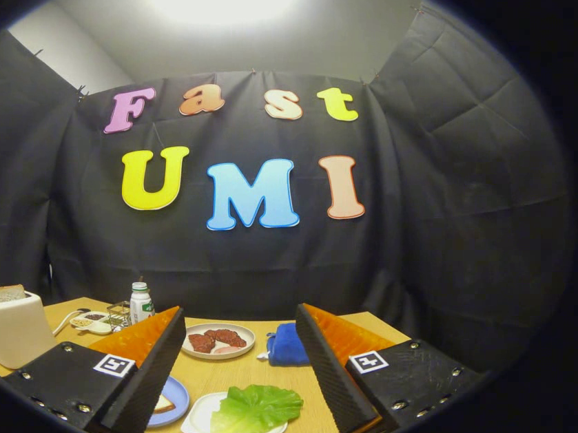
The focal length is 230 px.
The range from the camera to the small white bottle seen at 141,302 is 0.401 m.
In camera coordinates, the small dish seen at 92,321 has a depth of 0.394 m.
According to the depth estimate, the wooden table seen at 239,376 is 0.341 m from the camera.
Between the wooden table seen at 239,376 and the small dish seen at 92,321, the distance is 0.468 m.
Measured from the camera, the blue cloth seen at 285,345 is 0.408 m away.
